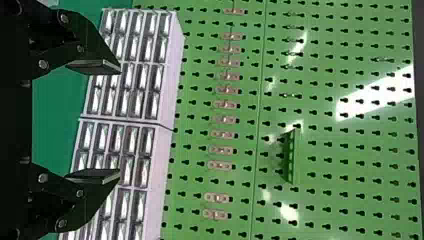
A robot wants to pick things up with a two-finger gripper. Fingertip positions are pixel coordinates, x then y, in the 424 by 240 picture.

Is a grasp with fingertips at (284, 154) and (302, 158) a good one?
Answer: Yes

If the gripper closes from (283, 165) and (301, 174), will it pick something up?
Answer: Yes

